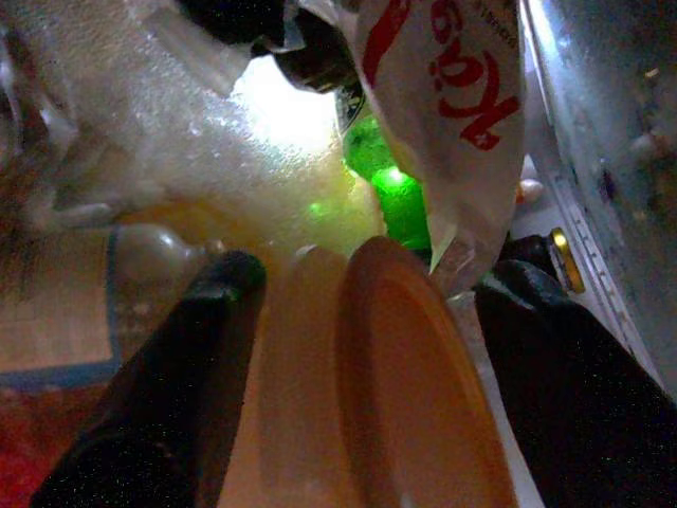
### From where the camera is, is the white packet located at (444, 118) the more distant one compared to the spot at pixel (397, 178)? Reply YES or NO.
NO

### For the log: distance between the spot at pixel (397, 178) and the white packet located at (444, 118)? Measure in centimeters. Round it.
approx. 10 cm

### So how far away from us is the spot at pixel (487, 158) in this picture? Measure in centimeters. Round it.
approx. 24 cm

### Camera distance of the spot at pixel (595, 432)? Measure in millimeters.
approx. 61 mm

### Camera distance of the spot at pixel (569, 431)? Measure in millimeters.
approx. 66 mm

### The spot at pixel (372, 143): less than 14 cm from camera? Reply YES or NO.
NO

